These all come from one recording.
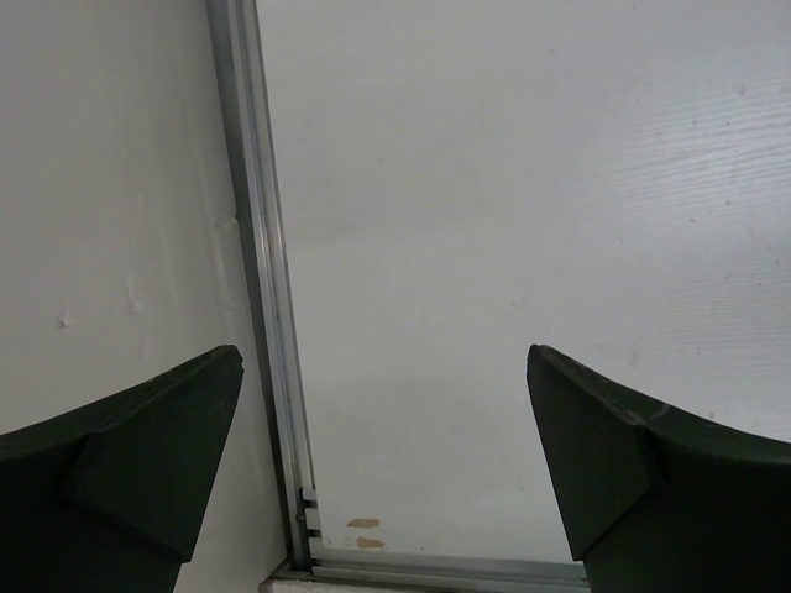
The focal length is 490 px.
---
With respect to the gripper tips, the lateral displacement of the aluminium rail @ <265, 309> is 127 mm to the left.
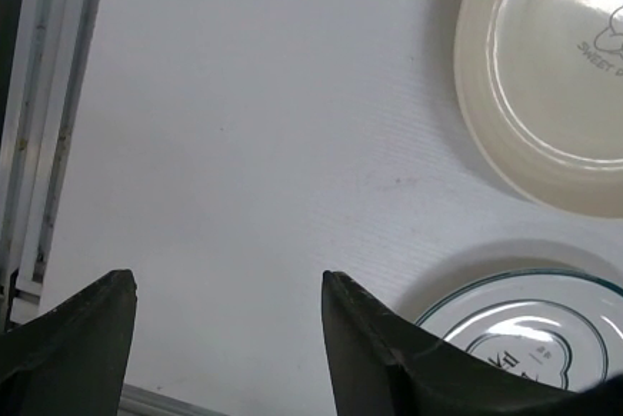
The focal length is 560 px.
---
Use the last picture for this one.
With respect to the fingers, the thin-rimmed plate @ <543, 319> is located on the right.
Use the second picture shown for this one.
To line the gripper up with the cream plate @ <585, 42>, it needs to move 183 mm to the right.
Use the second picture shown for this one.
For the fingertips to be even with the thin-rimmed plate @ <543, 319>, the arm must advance 93 mm.
